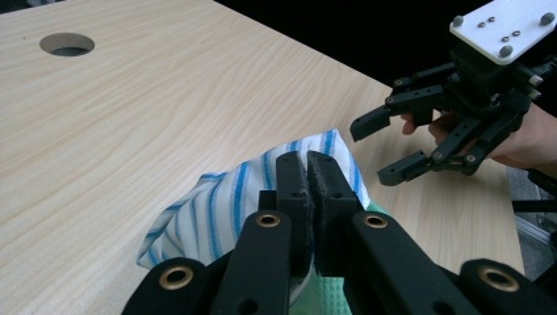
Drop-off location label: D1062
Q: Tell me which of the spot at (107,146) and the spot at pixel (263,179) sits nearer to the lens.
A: the spot at pixel (263,179)
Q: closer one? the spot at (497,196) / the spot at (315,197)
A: the spot at (315,197)
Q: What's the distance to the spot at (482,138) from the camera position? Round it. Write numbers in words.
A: twenty-two centimetres
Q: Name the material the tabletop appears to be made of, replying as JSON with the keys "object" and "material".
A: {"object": "tabletop", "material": "light wood or wood-look laminate"}
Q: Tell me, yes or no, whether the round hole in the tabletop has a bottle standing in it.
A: No, it's empty.
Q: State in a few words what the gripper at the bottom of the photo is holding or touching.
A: A striped cloth
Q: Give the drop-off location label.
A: The drop-off location label is D1062.
